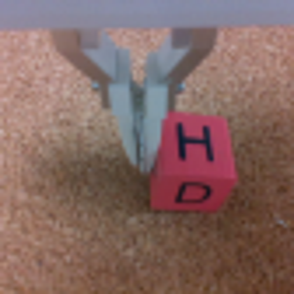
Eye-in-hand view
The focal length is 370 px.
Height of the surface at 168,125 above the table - 0.038m
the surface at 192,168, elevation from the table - 0.035m
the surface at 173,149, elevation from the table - 0.037m
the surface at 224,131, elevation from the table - 0.036m
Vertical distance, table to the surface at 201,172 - 0.035m
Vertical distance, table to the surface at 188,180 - 0.031m
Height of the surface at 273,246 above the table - 0.000m
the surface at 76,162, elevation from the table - 0.000m
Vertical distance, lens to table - 0.176m
